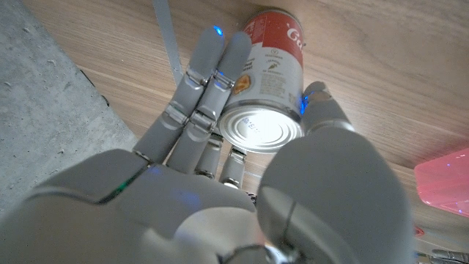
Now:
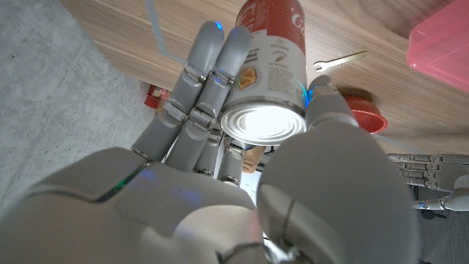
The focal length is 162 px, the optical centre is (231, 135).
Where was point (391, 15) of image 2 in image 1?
[391, 156]
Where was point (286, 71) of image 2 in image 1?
moved
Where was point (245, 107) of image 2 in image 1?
moved
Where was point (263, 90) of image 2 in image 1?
moved
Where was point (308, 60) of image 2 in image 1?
hidden
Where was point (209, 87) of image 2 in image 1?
moved
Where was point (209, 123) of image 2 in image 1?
moved
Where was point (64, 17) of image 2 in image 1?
[128, 136]
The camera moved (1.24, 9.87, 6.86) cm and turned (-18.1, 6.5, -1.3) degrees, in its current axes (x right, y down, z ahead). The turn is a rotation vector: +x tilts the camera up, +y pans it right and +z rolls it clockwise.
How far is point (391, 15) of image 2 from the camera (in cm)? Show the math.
In image 1: (391, 156)
Lens distortion: small, but non-square pixels can throw off triangulation
Depth by eye ≈ 22.0 cm
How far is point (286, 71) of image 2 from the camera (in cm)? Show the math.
In image 1: it moved, so can't triangulate
Depth by eye ≈ 10.2 cm
